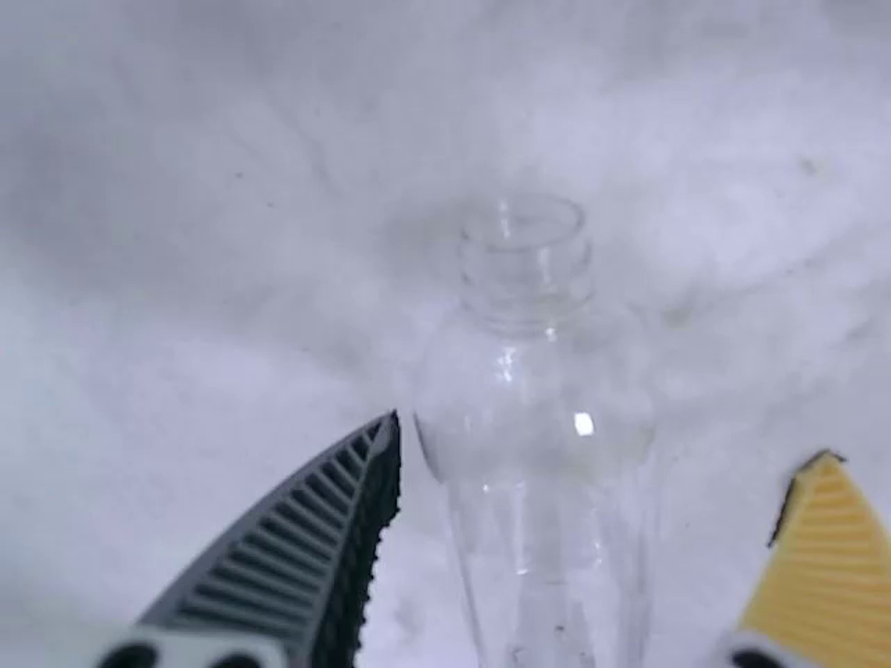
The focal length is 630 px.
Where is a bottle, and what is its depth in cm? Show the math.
Location: (533, 407)
Opposite edges: (420, 436), (652, 426)
Size in pixels = √((652 - 420)² + (436 - 426)²) = 232 px
True size ≈ 5.1 cm
Distance = focal length · true size / size in pixels = 630 · 5.1 / 232 = 13.8 cm
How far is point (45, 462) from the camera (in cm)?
16.1
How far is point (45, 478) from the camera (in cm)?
16.5
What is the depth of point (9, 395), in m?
0.149
